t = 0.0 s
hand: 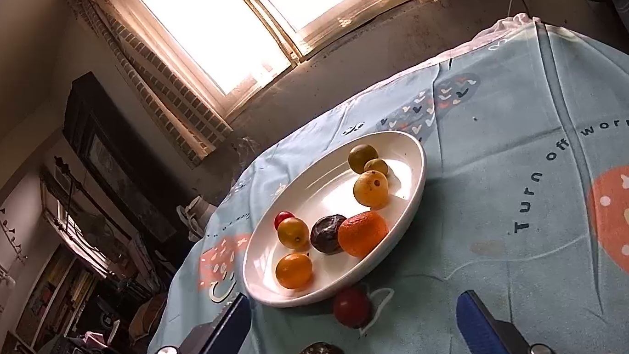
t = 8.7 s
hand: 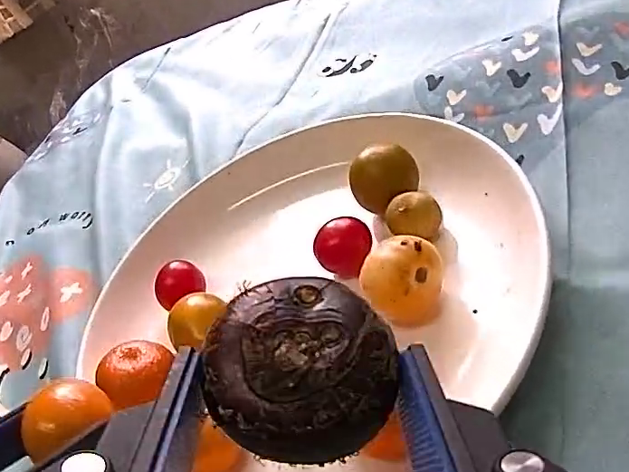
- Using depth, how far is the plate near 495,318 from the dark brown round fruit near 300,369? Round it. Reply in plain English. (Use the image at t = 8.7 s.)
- The distance is about 15 cm.
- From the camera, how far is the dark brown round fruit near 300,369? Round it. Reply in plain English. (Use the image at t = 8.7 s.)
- Approximately 11 cm.
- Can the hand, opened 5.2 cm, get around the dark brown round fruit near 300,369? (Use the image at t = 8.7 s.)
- Yep
